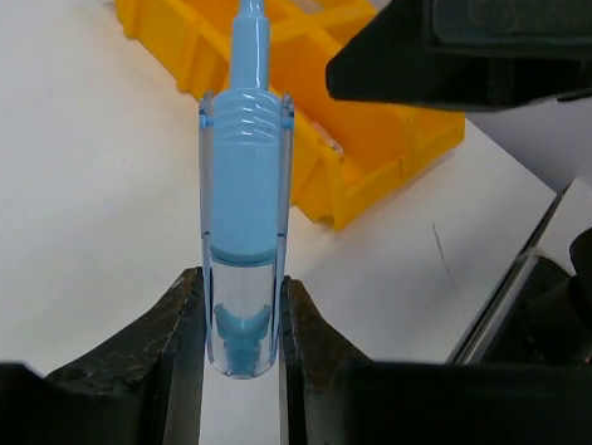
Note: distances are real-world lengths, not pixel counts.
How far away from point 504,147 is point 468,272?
11.15 inches

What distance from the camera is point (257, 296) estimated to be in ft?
0.46

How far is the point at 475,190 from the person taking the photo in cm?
57.7

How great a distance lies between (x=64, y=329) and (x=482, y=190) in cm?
46.6

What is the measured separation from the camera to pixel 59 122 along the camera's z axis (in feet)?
1.32

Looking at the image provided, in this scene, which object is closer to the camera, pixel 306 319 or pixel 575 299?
pixel 306 319

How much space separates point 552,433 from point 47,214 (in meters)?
0.38

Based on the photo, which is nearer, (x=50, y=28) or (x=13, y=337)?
(x=13, y=337)

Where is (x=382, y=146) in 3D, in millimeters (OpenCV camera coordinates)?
(83, -73, 487)

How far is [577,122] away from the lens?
0.63 meters

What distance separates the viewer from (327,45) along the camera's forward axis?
1.586 feet

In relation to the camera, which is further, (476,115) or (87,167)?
(476,115)

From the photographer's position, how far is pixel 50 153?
38.2 centimetres

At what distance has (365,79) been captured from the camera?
168 millimetres

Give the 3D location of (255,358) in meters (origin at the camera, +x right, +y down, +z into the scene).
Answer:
(-0.012, 0.040, 0.144)

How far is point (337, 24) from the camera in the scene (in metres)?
0.52

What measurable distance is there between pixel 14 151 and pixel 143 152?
0.10 m

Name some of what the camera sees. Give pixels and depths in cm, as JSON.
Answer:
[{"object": "light-blue translucent plastic highlighter pen", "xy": [241, 179], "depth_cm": 13.3}]
